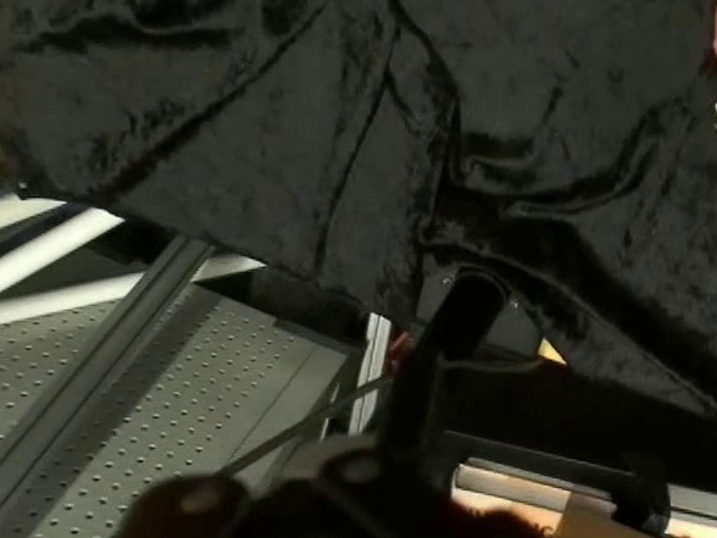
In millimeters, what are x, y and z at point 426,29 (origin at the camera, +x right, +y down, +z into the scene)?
(33, -117, 437)

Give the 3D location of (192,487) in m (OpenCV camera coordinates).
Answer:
(-0.019, 0.026, 0.111)

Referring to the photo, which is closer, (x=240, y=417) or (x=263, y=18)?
(x=263, y=18)

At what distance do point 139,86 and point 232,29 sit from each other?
2.65 inches

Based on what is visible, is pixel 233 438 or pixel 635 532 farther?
pixel 233 438

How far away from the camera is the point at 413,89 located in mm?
448

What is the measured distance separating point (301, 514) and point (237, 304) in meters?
1.438

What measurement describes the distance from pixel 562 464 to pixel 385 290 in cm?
59.0

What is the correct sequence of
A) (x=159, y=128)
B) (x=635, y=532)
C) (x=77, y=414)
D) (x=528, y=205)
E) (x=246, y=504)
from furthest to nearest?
(x=77, y=414) → (x=635, y=532) → (x=159, y=128) → (x=528, y=205) → (x=246, y=504)

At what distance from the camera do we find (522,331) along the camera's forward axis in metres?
0.474

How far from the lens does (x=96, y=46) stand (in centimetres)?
50.3

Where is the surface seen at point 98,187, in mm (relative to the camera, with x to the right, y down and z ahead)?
(-145, -47, 542)

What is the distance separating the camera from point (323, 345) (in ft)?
4.936

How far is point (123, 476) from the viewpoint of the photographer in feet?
3.829

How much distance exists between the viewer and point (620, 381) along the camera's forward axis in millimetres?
478

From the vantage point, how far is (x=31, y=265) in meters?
1.150

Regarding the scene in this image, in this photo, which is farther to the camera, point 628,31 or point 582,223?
point 582,223

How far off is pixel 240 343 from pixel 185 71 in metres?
0.990

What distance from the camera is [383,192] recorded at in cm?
48.2

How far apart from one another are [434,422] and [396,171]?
35.0 centimetres

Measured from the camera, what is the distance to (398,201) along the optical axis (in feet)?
1.573

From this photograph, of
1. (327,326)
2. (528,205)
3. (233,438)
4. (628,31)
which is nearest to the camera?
(628,31)

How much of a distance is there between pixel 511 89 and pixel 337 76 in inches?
3.57
